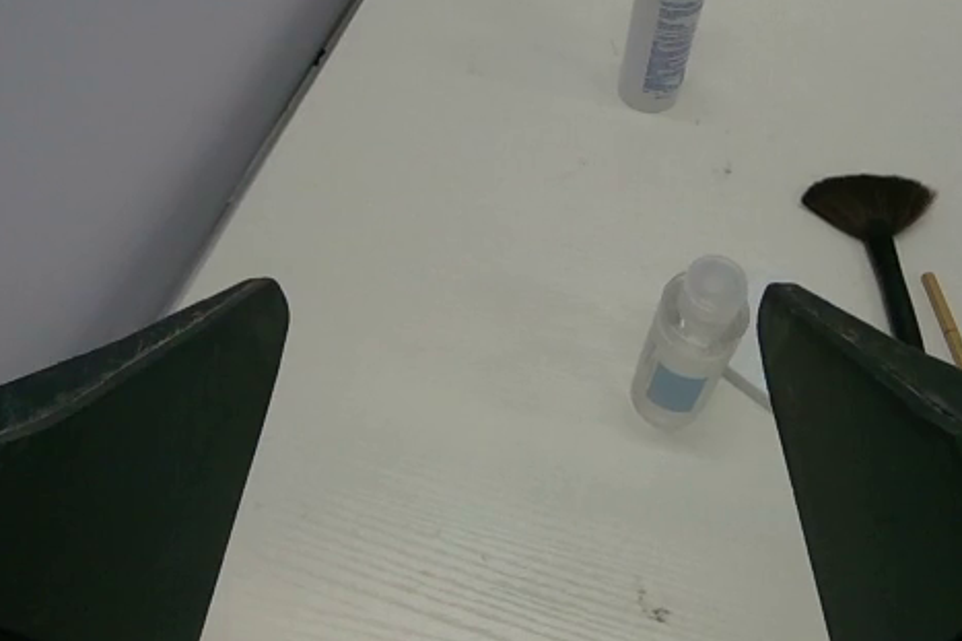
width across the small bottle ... 36 millimeters
